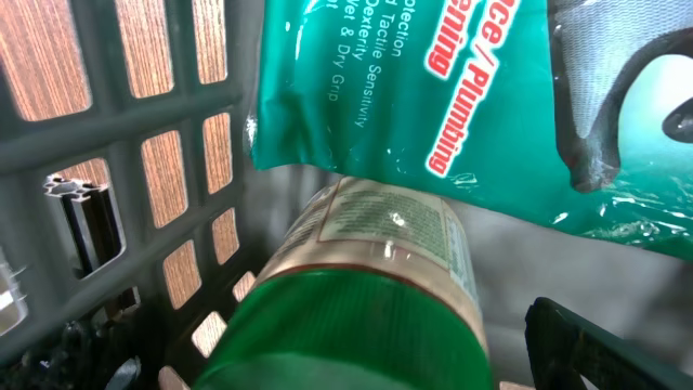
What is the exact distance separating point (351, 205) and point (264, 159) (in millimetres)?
31

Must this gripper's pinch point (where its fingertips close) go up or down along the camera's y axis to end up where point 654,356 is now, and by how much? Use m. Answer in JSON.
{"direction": "down", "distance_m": 0.027}

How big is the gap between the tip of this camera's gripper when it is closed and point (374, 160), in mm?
46

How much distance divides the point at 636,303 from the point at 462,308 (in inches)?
3.66

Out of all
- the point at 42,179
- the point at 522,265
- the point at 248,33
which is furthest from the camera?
the point at 522,265

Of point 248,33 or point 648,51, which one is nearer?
point 648,51

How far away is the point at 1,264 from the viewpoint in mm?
59

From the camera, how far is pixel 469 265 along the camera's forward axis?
0.101 metres

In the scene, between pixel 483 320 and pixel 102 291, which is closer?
pixel 102 291

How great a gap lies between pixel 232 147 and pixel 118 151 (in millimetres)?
43

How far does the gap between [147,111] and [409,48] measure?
65 mm

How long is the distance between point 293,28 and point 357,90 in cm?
2.3

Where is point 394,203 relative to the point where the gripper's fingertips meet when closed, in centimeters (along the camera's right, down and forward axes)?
(1.4, -3.2, 0.6)

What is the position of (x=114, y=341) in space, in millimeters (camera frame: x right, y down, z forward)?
(-49, 31, 73)

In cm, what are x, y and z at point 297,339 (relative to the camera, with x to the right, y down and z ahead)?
(-0.9, 2.6, 6.2)

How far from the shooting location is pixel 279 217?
0.144 metres

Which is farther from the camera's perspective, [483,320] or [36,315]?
[483,320]

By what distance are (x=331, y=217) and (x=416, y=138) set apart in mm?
33

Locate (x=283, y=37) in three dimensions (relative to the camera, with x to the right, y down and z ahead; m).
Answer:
(-0.017, -0.042, 0.093)

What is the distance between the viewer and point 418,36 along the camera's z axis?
0.088m

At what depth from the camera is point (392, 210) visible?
0.097 meters

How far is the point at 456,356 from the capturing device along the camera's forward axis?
2.58 inches

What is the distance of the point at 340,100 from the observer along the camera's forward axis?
9.8 cm

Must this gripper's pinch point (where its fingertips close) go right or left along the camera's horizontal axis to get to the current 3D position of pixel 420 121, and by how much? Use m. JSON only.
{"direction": "right", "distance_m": 0.021}

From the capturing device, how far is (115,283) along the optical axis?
0.082m

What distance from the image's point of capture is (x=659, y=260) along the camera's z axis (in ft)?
0.387

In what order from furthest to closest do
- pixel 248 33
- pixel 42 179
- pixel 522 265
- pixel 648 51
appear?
pixel 522 265
pixel 248 33
pixel 648 51
pixel 42 179
